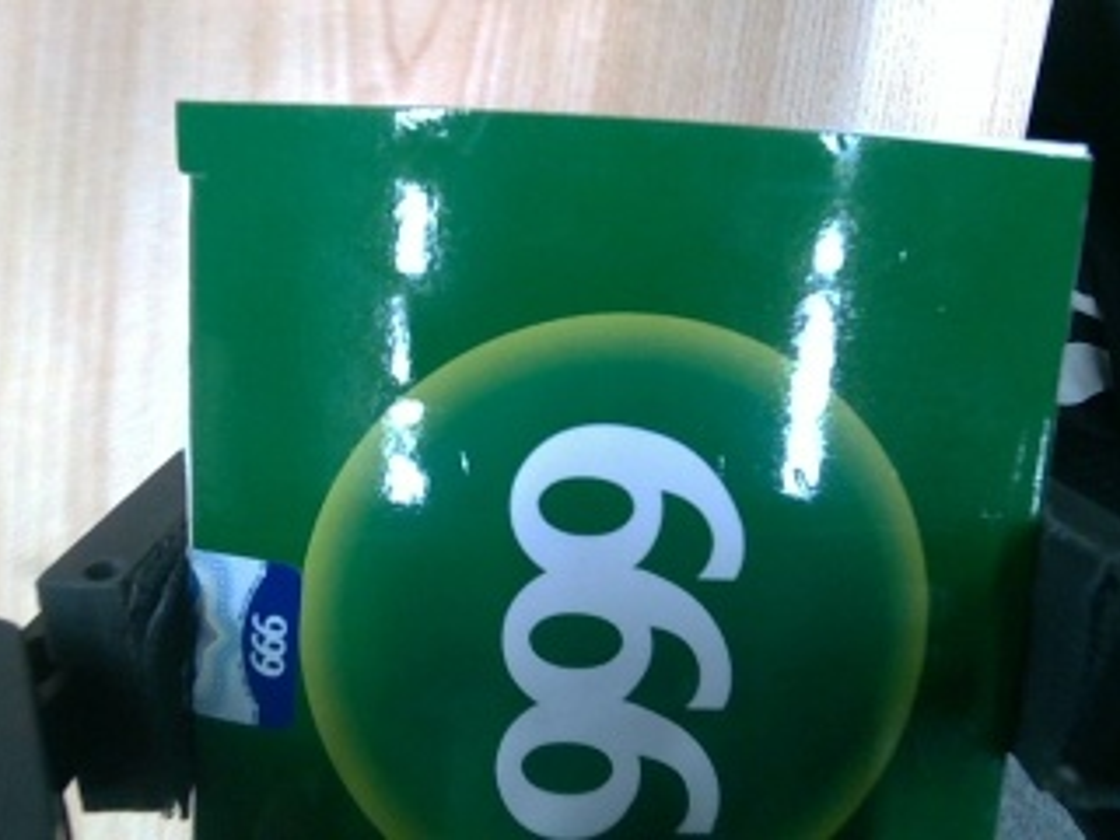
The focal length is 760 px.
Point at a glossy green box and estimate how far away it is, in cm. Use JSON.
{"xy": [628, 362], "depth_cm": 6.7}
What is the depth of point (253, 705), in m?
0.074
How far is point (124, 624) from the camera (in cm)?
6.5
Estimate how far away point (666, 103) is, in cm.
15.1
